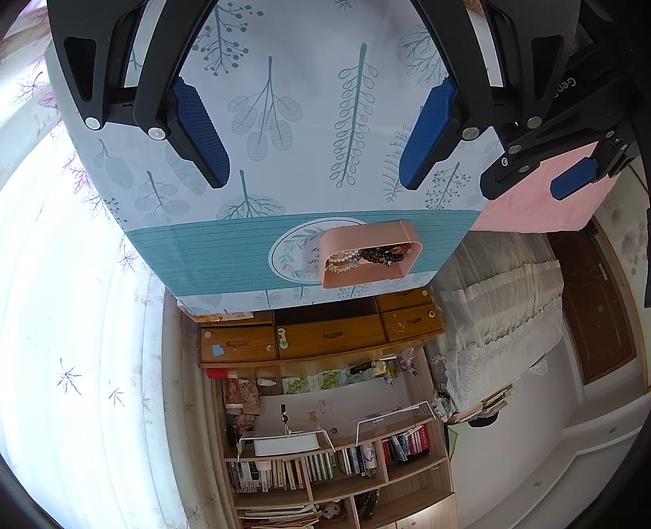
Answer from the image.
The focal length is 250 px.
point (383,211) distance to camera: 465 mm.
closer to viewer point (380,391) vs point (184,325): Point (184,325).
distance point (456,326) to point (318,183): 1487 mm.
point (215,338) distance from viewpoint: 1188 mm.
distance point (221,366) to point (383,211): 1095 mm.
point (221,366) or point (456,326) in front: Point (221,366).
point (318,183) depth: 384 mm.
